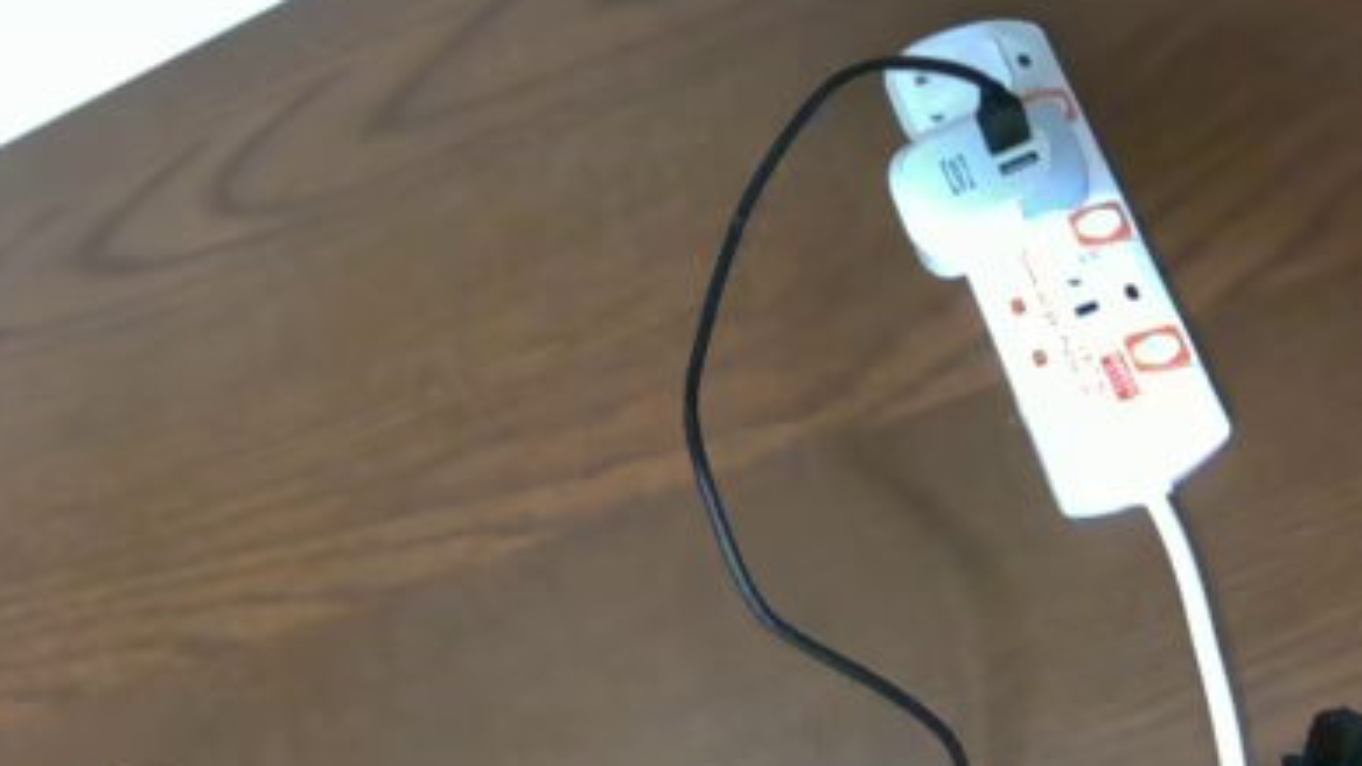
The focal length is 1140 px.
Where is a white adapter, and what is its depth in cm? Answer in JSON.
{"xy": [1017, 215], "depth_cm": 40.9}
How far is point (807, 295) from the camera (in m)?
0.489
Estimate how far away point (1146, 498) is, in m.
0.413
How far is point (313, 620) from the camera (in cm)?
52.9
